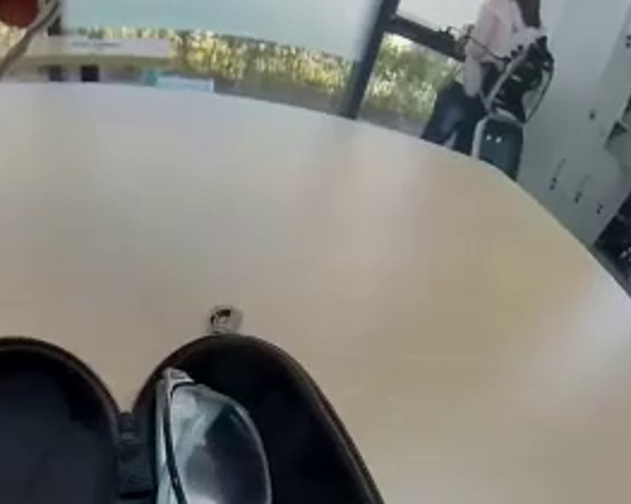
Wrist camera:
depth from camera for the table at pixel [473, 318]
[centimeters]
29.5 centimeters

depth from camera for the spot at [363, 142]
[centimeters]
58.0 centimeters

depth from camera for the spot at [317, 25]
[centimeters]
205.2 centimeters

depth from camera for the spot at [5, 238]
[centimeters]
18.7 centimeters

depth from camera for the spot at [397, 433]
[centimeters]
17.9 centimeters

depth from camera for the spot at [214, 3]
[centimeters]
183.0 centimeters

